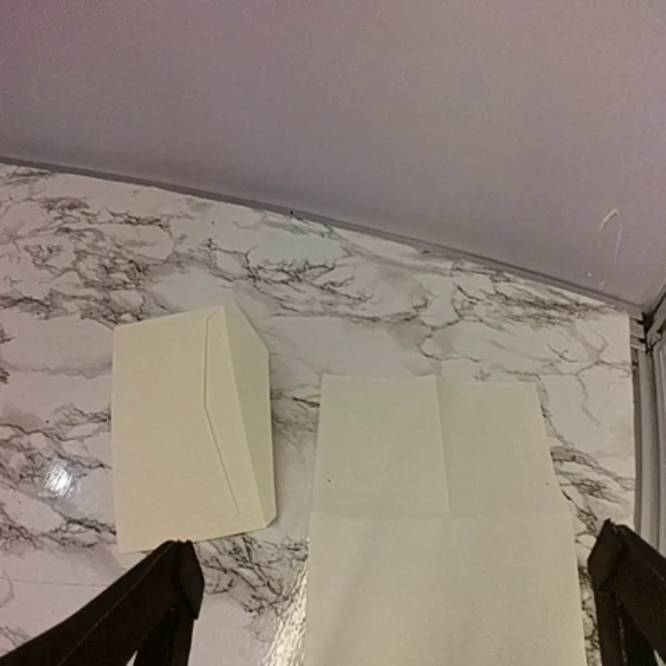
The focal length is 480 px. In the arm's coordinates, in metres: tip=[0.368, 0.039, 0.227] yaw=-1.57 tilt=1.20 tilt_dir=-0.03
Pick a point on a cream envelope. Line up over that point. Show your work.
Cream envelope: pixel (192, 451)
Where the gripper would land: (352, 649)
Gap right in the picture ≈ -0.125 m
Gap up in the picture ≈ 0.134 m
Picture right, in the arm's axes = (cos(yaw), sin(yaw)) = (cos(-1.57), sin(-1.57)) = (0.001, -1.000)
Picture up, in the arm's axes = (-sin(yaw), cos(yaw)) = (1.000, 0.001)
Move = gap right × picture right + gap up × picture up = -0.125 × (0.001, -1.000) + 0.134 × (1.000, 0.001) = (0.134, 0.125) m
Goal = tip + move = (0.368, 0.039) + (0.134, 0.125) = (0.502, 0.164) m
Distance to move = √(0.134² + 0.125²) = 0.183 m
Already lined up (within 0.02 m)? 0.183 ≥ 0.02, so no
